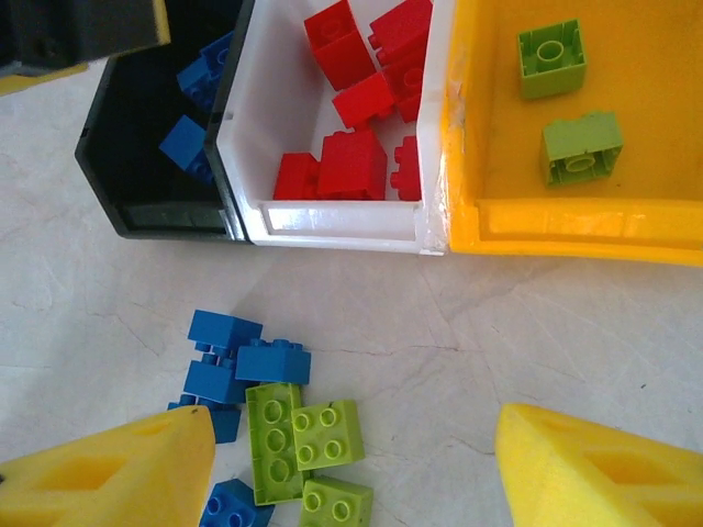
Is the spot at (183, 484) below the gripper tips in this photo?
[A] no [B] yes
[B]
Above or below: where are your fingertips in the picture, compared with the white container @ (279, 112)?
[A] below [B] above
[A]
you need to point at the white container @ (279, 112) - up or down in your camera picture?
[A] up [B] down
[A]
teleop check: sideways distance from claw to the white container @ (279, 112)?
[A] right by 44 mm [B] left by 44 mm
[B]
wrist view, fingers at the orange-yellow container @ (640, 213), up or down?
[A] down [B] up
[B]
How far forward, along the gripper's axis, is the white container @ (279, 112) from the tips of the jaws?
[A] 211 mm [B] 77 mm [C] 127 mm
[A]
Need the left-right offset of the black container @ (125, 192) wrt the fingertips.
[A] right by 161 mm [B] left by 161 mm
[B]
